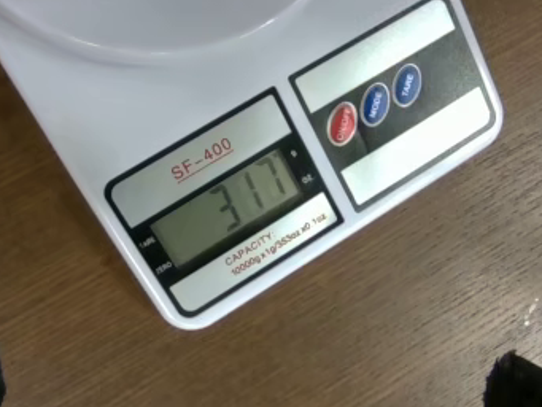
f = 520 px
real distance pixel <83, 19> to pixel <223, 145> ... 6 cm
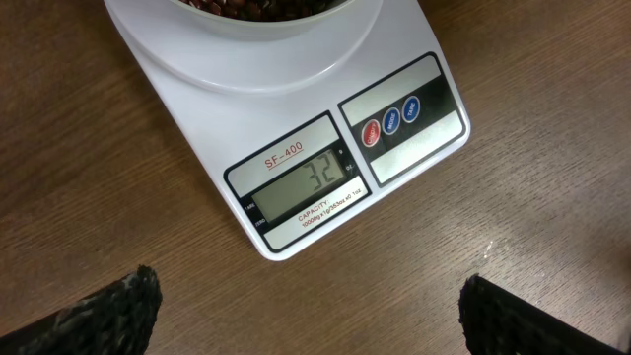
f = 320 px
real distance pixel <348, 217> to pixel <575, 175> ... 18 cm
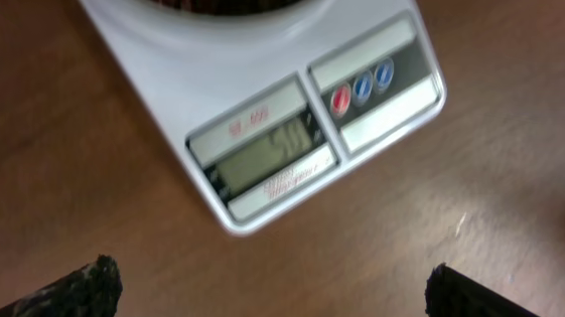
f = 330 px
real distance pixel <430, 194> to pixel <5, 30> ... 26 cm
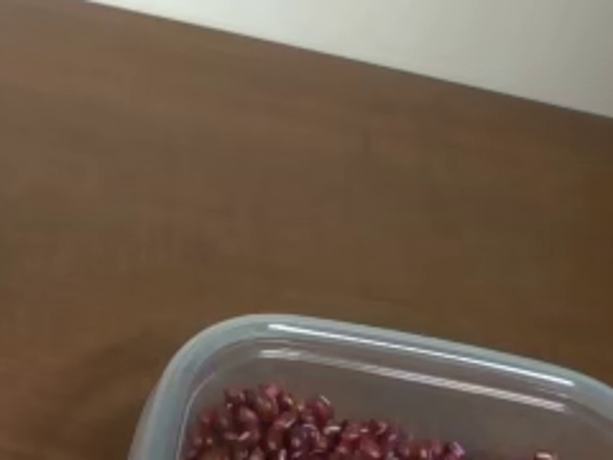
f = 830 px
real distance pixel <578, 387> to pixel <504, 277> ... 17 cm
